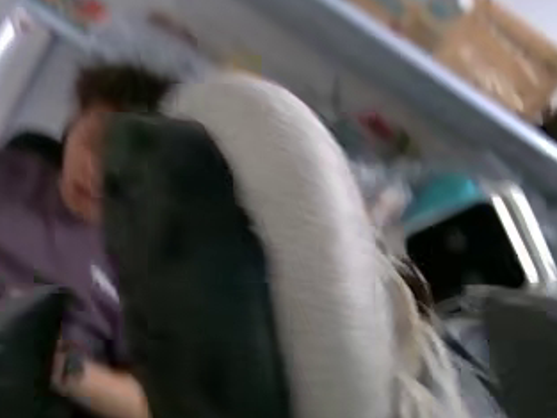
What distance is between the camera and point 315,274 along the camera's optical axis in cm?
8.8

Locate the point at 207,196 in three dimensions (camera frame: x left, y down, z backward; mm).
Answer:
(10, -2, -95)

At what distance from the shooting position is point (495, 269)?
10.07 inches

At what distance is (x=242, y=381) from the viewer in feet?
0.285

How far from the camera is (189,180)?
96 millimetres

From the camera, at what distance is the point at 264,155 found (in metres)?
0.095

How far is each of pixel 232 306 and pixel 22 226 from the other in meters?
0.917

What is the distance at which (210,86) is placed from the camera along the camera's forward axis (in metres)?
0.107

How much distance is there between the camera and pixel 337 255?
0.088m

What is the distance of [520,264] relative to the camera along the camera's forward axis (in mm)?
255

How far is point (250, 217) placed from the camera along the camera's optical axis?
0.305 ft

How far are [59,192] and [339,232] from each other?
921 mm

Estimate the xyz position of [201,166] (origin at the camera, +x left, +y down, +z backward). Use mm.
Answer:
(11, -6, -97)

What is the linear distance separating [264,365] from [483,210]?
0.621ft

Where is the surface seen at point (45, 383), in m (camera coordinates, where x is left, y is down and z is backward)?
(0.033, 0.024, -0.095)
